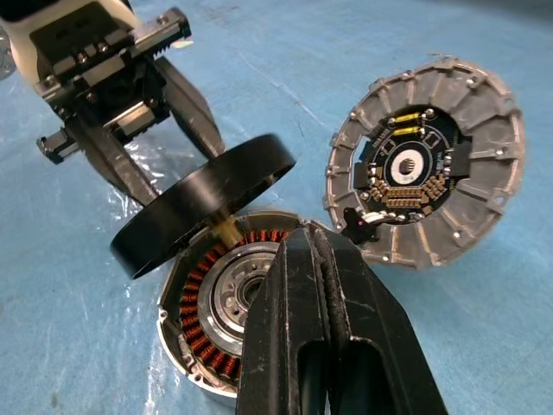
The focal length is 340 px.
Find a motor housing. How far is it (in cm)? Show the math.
Pixel: (216, 310)
Endpoints: (187, 377), (250, 212)
Span in pixels = √((250 − 187)² + (377 − 212)²) = 177 px
Physical span ≈ 8.6 cm
Depth = focal length × physical span ÷ span in pixels = 340 × 8.6 ÷ 177 = 16.5 cm
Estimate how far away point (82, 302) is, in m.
0.204
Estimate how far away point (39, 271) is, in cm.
22.3
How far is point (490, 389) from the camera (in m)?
0.154
